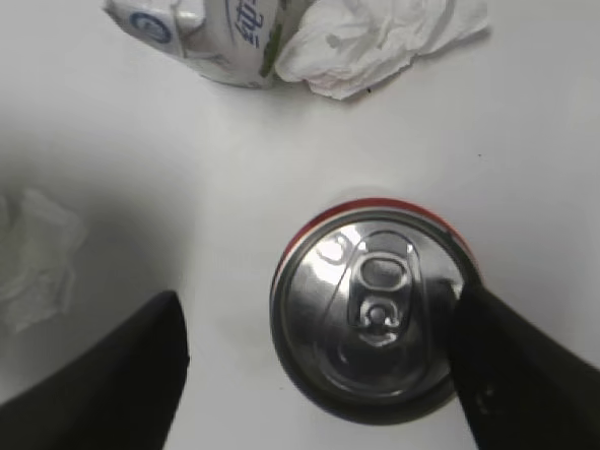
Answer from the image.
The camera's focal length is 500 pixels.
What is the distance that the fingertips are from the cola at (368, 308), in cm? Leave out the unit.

1.2

